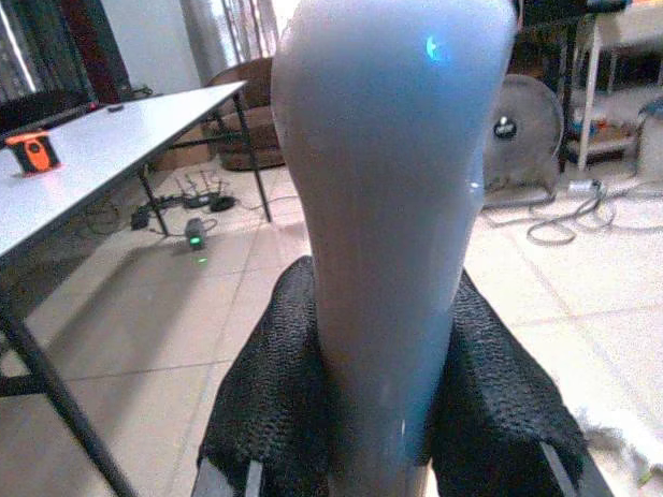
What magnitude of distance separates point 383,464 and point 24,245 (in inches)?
28.37

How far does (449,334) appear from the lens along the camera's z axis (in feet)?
0.22

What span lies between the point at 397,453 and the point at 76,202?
31.42 inches

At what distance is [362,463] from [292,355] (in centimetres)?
2.3

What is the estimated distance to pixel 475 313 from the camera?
0.07m

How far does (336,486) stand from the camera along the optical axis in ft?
0.24

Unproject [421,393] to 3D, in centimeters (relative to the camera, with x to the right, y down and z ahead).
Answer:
(1.3, 2.1, 6.2)

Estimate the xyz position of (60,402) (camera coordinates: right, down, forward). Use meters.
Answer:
(-0.439, 0.249, 0.706)

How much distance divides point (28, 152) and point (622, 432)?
1.36m

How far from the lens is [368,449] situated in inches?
2.63

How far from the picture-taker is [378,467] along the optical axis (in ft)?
0.23

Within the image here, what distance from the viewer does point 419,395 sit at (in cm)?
6.2

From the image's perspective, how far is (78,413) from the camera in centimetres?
73.8

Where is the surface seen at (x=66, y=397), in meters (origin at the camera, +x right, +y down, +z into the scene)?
(-0.434, 0.244, 0.711)

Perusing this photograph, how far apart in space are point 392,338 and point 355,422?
0.054ft

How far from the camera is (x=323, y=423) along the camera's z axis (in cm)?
6.0

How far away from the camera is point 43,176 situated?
0.93m
